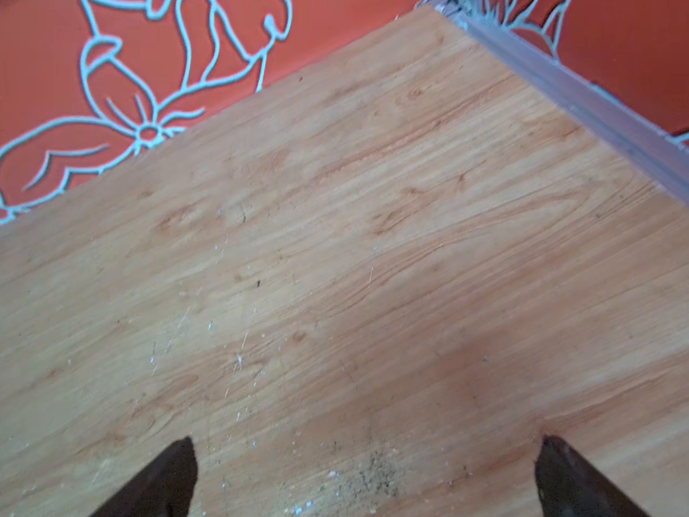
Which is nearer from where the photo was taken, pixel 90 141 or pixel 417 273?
pixel 417 273

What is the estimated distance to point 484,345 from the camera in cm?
21.3

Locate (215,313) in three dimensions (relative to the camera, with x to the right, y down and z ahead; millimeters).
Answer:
(-102, 41, 297)

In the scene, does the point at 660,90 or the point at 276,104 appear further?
the point at 276,104

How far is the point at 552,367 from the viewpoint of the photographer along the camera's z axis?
19.4 cm

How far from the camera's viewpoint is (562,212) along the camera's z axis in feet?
0.78

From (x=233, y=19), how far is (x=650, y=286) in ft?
1.60

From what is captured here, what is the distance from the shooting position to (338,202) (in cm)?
31.6

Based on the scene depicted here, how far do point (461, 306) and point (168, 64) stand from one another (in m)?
0.45

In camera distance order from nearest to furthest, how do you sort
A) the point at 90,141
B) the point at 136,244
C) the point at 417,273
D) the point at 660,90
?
the point at 417,273 → the point at 660,90 → the point at 136,244 → the point at 90,141

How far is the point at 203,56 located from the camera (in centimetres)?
45.9

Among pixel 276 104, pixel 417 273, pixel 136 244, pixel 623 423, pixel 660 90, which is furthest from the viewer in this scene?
pixel 276 104

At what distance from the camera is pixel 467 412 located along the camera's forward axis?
198mm

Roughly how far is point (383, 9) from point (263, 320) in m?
0.42

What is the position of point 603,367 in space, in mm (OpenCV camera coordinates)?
(139, 55, 185)

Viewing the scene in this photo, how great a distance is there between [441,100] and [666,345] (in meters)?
0.26

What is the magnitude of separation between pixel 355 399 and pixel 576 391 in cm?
12.3

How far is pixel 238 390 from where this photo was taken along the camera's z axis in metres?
0.25

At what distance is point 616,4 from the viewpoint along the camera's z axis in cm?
28.9

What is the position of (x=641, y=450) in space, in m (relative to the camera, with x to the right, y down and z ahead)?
(0.141, 0.085, 0.163)

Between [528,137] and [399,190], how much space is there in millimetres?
112

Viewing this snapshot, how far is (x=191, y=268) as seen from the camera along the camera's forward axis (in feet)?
1.10

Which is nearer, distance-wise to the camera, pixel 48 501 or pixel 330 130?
pixel 48 501
